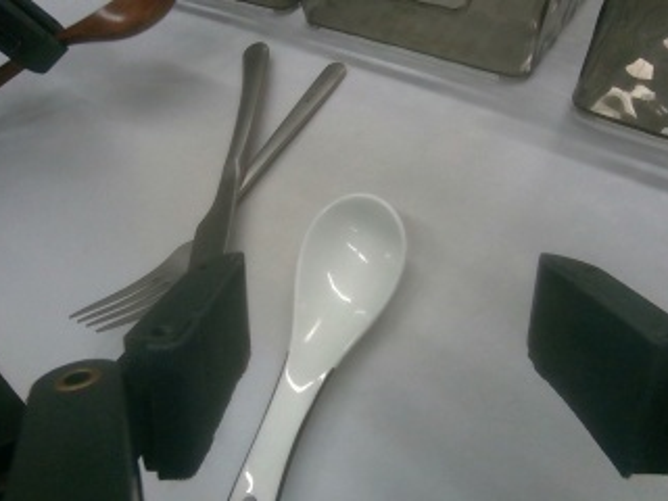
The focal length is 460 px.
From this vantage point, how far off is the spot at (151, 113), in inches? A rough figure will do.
11 inches
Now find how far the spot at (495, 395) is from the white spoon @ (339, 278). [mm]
70 millimetres
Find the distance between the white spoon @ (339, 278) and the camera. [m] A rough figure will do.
0.18 metres
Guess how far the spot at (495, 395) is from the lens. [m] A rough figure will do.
0.15 metres
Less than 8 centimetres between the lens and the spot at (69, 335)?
nope
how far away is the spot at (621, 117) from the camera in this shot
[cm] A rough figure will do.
20 centimetres
